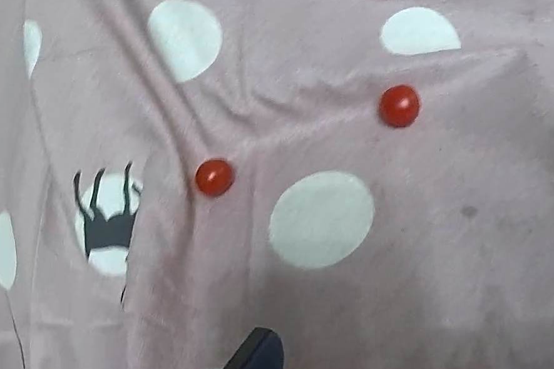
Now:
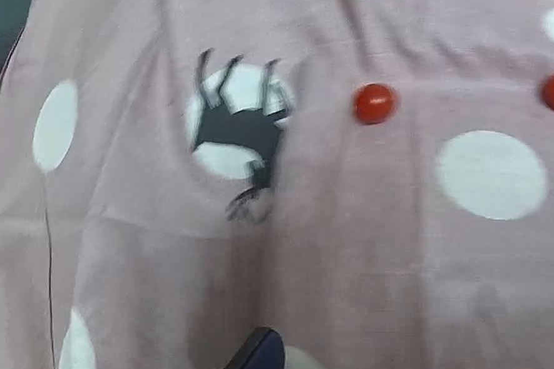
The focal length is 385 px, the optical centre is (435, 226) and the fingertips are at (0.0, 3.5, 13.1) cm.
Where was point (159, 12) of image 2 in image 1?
[43, 146]
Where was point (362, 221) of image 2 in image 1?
[207, 293]
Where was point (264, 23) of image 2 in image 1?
[115, 134]
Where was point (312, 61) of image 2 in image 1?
[153, 157]
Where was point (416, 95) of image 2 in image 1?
[254, 155]
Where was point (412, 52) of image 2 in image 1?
[241, 115]
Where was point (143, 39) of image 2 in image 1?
[41, 169]
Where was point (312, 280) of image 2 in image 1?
[168, 354]
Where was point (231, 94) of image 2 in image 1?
[101, 204]
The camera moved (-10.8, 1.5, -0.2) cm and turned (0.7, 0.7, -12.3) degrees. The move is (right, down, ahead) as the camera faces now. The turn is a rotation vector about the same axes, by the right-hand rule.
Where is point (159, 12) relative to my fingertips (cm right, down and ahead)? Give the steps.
Same point in image 1: (43, 146)
Lens distortion: too large to triangulate
Depth by eye: about 17.2 cm
Right of the camera: about -18.0 cm
Down from the camera: about -13.9 cm
From the fingertips = (right, down, depth) - fingertips = (-18.0, -13.9, 17.2) - (0.0, 3.5, 13.1) = (-18.0, -17.4, 4.1) cm
Between the fingers? no
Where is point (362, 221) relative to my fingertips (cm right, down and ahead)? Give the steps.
Same point in image 1: (207, 293)
Lens distortion: too large to triangulate
Depth by eye: about 20.0 cm
Right of the camera = (x - centre x) * depth / focal length = (362 - 435) * 20.0 / 385 = -3.8 cm
Down from the camera = (y - centre y) * depth / focal length = (221 - 226) * 20.0 / 385 = -0.3 cm
From the fingertips = (right, down, depth) - fingertips = (-3.8, -0.3, 20.0) - (0.0, 3.5, 13.1) = (-3.8, -3.8, 6.9) cm
Between the fingers? no
